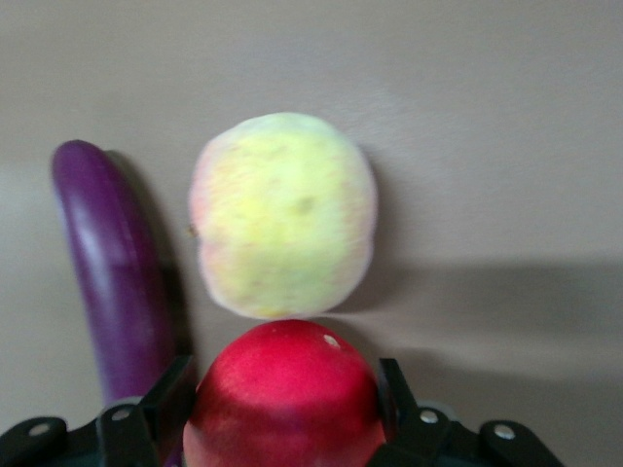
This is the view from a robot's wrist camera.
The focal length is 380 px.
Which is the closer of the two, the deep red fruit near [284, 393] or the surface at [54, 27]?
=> the deep red fruit near [284, 393]
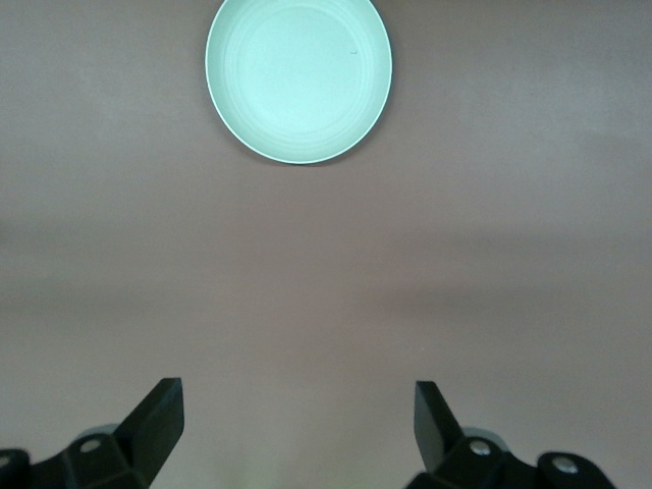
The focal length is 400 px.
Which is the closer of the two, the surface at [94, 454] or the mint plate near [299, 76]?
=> the surface at [94, 454]
